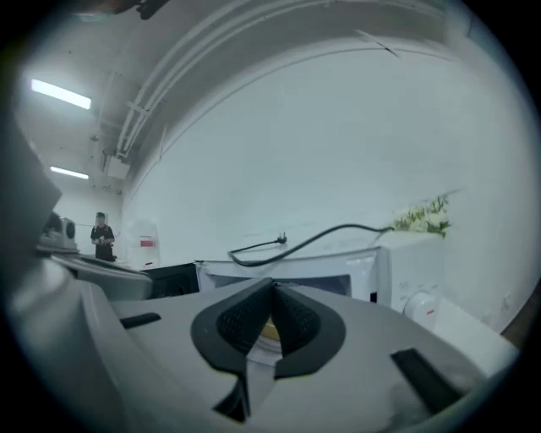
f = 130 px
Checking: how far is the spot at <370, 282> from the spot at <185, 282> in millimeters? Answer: 343
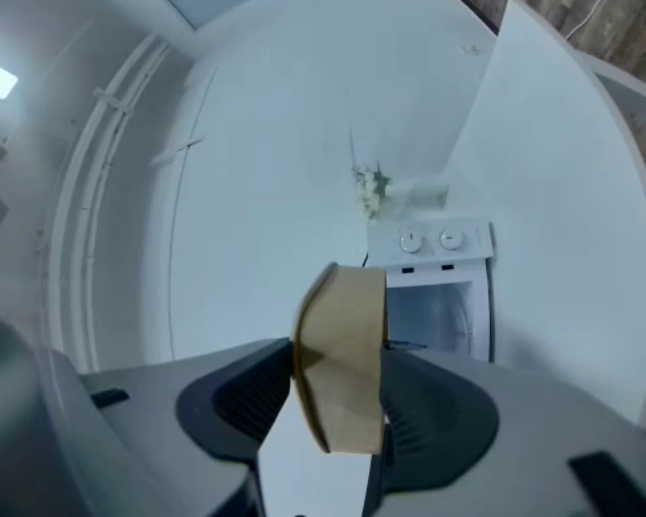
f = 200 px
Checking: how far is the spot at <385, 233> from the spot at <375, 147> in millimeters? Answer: 570
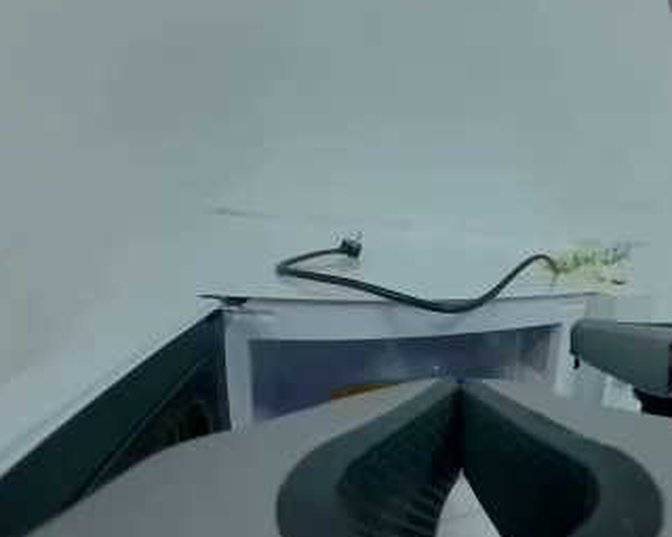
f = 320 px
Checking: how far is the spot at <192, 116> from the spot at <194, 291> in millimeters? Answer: 297
